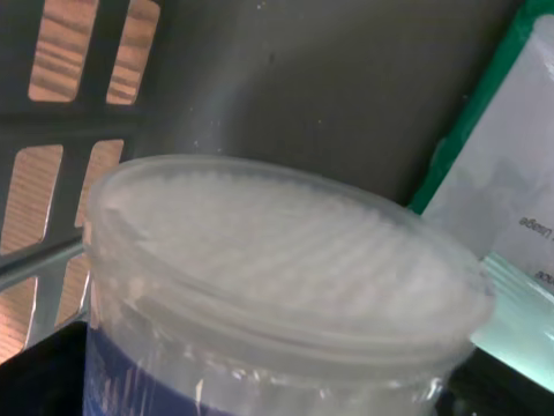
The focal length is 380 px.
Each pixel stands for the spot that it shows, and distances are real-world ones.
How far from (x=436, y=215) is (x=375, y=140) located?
0.027m

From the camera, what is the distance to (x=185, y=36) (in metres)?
0.103

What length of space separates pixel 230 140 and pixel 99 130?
39mm

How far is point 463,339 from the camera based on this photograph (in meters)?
0.086

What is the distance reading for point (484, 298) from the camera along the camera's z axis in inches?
3.93

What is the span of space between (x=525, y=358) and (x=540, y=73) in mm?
71

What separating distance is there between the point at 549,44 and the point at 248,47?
0.242 feet

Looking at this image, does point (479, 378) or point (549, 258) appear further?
point (549, 258)

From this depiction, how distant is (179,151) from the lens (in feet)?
0.389

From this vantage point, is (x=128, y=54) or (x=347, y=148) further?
(x=347, y=148)

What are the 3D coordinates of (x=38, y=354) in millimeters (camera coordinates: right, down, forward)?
(-48, 29, 71)

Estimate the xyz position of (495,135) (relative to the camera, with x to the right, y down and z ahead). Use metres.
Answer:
(0.054, -0.018, 0.096)

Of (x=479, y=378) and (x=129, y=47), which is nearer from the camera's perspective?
(x=479, y=378)

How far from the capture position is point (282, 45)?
0.352ft

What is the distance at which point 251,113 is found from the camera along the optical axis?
11.4 centimetres

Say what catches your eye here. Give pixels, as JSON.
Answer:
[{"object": "tub", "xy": [282, 266]}]

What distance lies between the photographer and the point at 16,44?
62 mm

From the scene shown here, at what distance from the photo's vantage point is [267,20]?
4.15 inches
